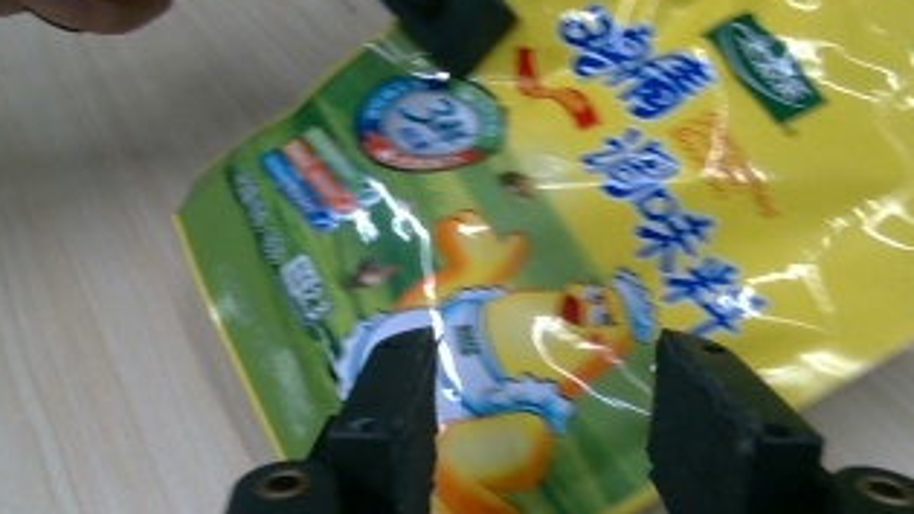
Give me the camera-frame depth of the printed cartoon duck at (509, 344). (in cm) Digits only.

15.2

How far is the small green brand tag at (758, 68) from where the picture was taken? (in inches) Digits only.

6.1

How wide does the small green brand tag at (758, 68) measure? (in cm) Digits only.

1.4

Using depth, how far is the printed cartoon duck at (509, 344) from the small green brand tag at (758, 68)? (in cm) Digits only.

9.2

